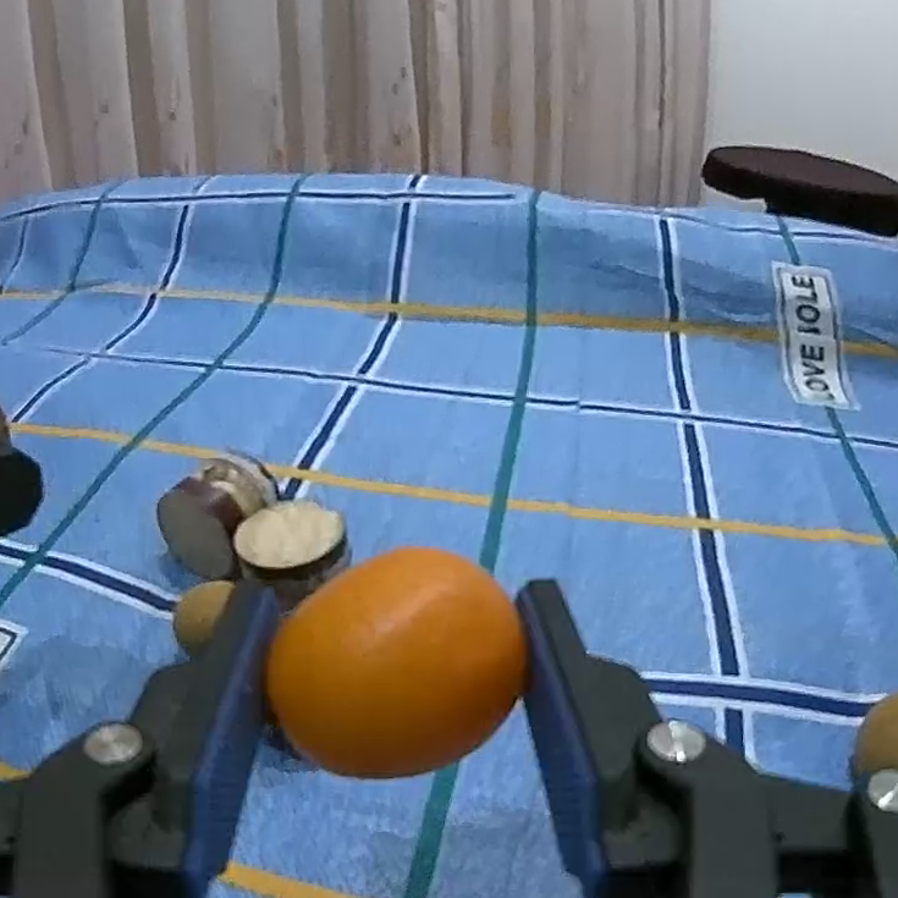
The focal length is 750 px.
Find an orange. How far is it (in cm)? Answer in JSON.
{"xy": [402, 661], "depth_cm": 9.7}
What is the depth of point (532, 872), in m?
0.145
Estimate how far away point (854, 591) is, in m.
0.213
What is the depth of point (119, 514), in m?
0.269
